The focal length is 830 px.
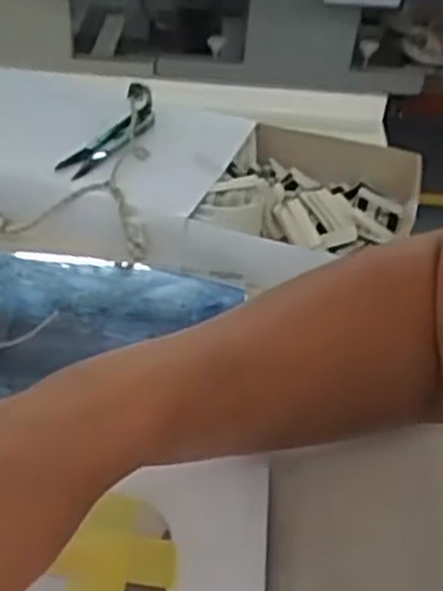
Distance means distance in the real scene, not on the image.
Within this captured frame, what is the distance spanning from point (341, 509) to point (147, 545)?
0.099 meters

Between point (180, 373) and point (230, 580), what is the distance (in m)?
0.101

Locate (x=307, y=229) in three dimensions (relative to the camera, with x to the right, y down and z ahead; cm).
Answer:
(5.7, -4.3, 57.6)

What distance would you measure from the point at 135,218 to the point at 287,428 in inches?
8.51

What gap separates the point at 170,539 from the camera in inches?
13.96

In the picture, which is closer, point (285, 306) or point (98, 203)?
point (285, 306)

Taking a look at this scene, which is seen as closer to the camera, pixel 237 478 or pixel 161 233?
pixel 237 478

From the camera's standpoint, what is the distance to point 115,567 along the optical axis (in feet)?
1.099

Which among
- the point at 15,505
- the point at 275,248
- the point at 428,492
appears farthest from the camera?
the point at 275,248

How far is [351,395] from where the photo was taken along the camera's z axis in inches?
14.99

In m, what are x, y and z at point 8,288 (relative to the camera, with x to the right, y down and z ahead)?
(-0.127, -0.004, 0.489)

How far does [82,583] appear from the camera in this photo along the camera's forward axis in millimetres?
326

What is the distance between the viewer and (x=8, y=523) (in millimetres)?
243

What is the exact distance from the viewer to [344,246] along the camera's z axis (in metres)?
0.585

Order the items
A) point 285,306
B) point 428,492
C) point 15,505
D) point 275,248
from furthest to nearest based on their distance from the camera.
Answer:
point 275,248 → point 428,492 → point 285,306 → point 15,505

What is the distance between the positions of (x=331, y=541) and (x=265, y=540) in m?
0.031

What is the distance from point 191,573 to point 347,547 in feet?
0.249

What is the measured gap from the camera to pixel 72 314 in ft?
1.567

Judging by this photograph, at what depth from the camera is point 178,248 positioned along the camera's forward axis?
532 mm

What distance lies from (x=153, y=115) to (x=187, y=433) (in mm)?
363

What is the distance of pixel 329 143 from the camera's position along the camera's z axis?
0.642 meters

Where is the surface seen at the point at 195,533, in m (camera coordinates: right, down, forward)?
(-0.011, 0.107, 0.362)

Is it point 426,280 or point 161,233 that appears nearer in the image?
point 426,280
